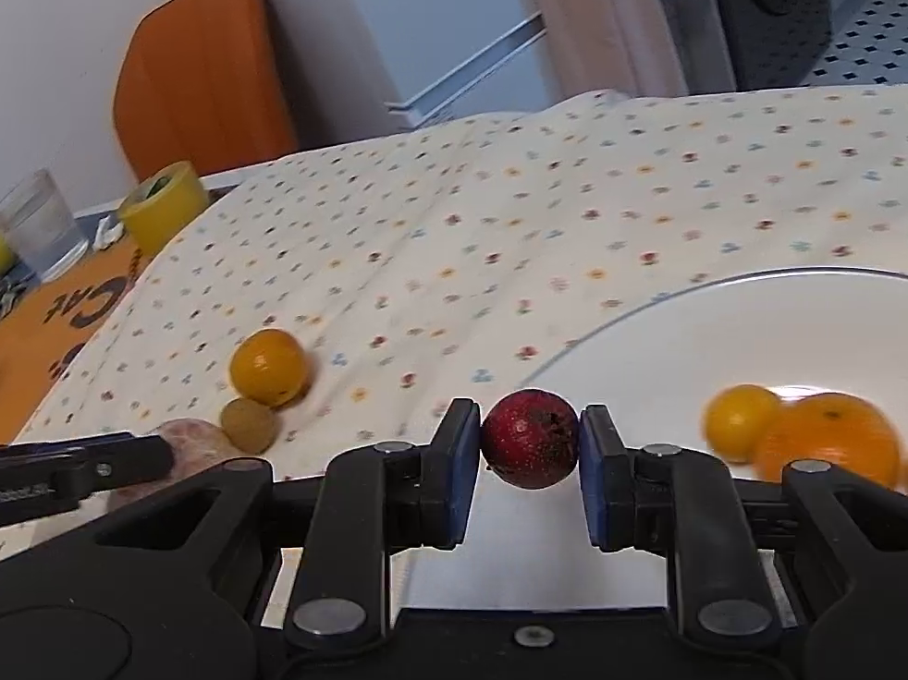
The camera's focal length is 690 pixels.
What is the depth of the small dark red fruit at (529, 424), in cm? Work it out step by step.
Real size ≈ 2.0 cm
Edges: (529, 389), (529, 490)
Apparent size = 490 - 389 = 101 px
Distance from the camera = focal length * real size / apparent size = 690 * 2.0 / 101 = 13.7 cm
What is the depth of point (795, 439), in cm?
17.6
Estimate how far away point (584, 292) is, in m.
0.312
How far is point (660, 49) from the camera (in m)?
1.271
